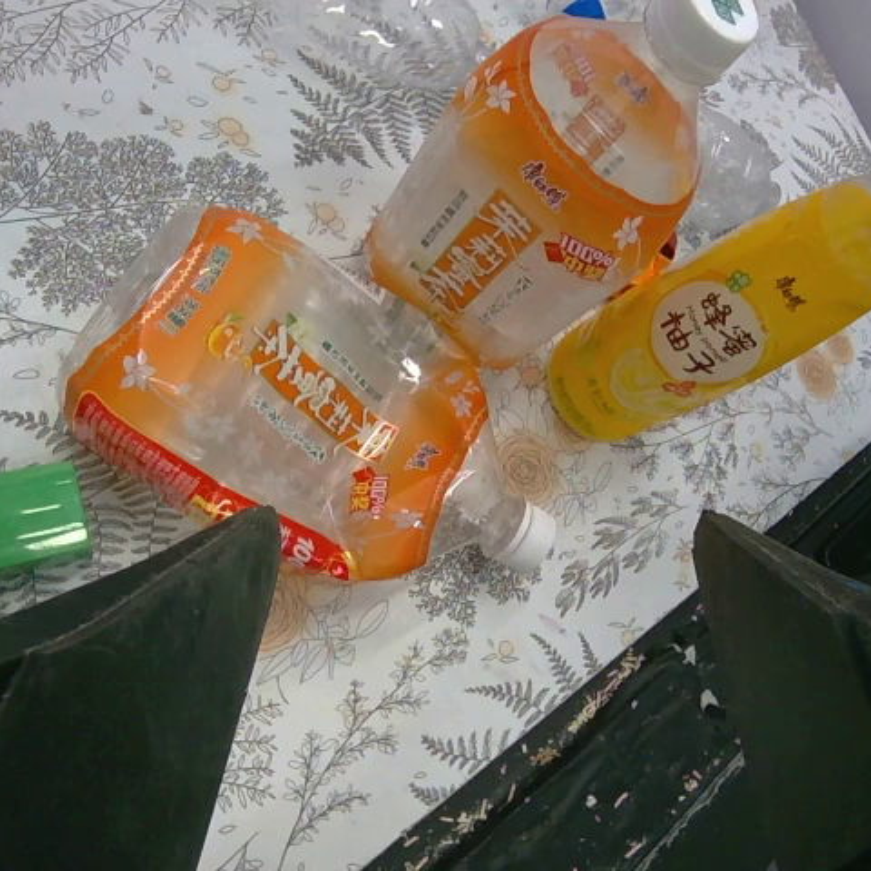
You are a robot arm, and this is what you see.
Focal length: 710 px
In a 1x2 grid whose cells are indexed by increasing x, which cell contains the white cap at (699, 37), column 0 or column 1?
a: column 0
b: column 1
b
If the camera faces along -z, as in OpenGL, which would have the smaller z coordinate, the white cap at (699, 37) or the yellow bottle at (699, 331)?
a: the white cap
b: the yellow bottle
b
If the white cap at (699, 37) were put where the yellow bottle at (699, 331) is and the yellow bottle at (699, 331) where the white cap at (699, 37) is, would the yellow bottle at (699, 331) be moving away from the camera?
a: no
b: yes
a
